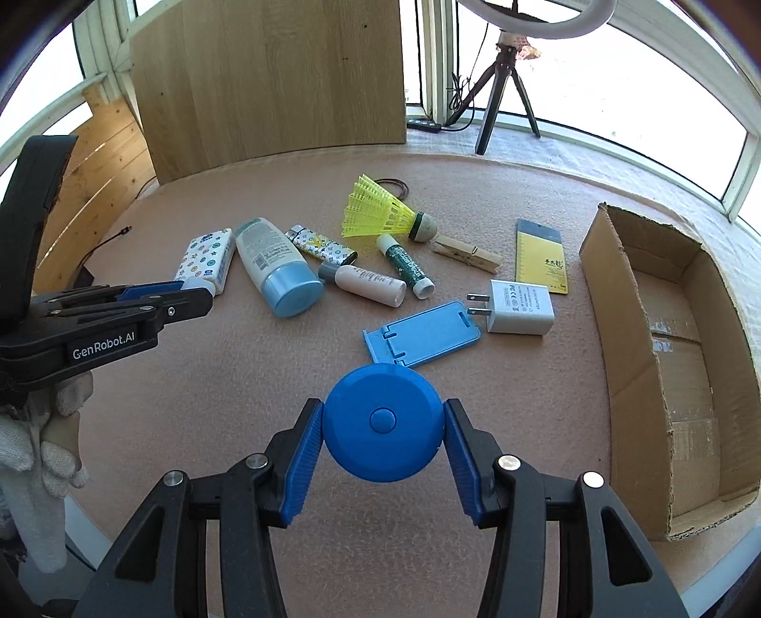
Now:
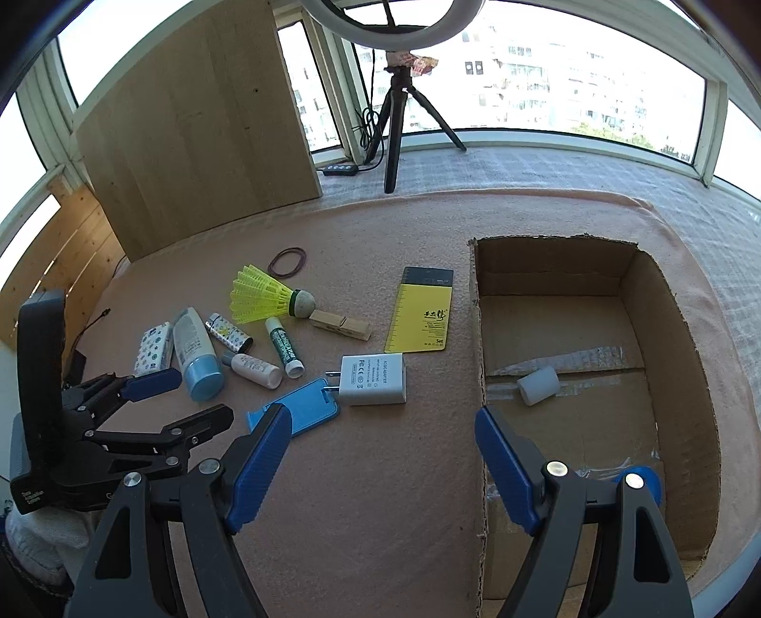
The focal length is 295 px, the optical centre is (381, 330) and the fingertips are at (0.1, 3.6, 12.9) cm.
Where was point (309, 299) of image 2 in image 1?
[434, 223]
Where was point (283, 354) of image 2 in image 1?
[411, 271]
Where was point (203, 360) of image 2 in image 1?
[296, 267]
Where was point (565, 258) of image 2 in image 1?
[653, 241]
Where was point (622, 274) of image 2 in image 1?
[685, 266]
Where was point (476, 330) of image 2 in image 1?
[630, 277]
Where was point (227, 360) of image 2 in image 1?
[328, 271]
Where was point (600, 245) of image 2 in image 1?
[678, 237]
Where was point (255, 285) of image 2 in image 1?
[378, 194]
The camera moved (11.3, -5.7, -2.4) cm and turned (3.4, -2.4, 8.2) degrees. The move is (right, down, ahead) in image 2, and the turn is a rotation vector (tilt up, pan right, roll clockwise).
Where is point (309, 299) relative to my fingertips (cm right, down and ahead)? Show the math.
Same point in image 1: (434, 223)
Lens distortion: small
With the camera's turn undone = (434, 223) rotated by (-3.4, 2.4, -8.2) degrees = (431, 234)
Disparity in x = 431 - 309 = 122 px
Pixels from centre = 431 - 381 = 50 px
Depth = (focal length × move right - pixels from centre × move ahead) / disparity = (295 × 11.3 - 50 × (-2.4)) / 122 = (3333.5 - (-120)) / 122 = 3453.5 / 122 = 28.3 cm
Right of the camera ≈ -7.1 cm
Down from the camera ≈ -3.1 cm
Offset = (right, down, depth) - fingertips = (-7.1, -3.1, 28.3) - (0.1, 3.6, 12.9) = (-7.2, -6.7, 15.4) cm
Between the fingers? no
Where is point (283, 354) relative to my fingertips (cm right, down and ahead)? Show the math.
Same point in image 1: (411, 271)
Lens distortion: small
With the camera's turn undone = (411, 271) rotated by (-3.4, 2.4, -8.2) degrees = (416, 284)
Disparity in x = 416 - 283 = 133 px
Pixels from centre = 416 - 381 = 35 px
Depth = (focal length × move right - pixels from centre × move ahead) / disparity = (295 × 11.3 - 35 × (-2.4)) / 133 = (3333.5 - (-84)) / 133 = 3417.5 / 133 = 25.7 cm
Right of the camera ≈ -8.9 cm
Down from the camera ≈ 2.2 cm
Offset = (right, down, depth) - fingertips = (-8.9, 2.2, 25.7) - (0.1, 3.6, 12.9) = (-9.0, -1.4, 12.8) cm
Between the fingers? no
